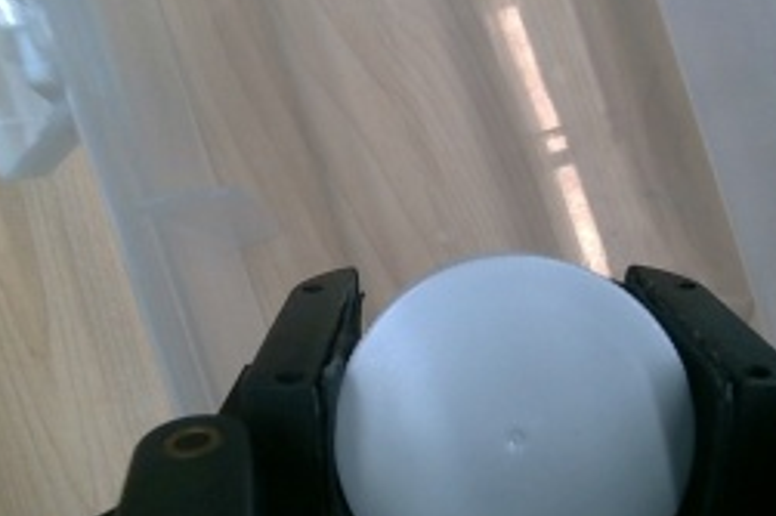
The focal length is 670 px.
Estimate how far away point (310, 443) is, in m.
0.073
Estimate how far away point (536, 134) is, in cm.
24.1
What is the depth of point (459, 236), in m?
0.237
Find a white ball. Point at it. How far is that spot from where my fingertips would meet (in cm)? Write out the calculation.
Where the fingertips would meet: pixel (490, 311), depth: about 11.2 cm
White ball: pixel (514, 431), depth: about 7.7 cm
Ahead = object depth - fingertip depth = 7.7 - 11.2 = -3.5 cm
Right of the fingertips: about 0.0 cm
Down from the fingertips: about 1.2 cm
Straight-line distance = sqrt(ahead^2 + right^2 + down^2) = sqrt((-3.5)^2 + 0.0^2 + 1.2^2) = 3.7 cm
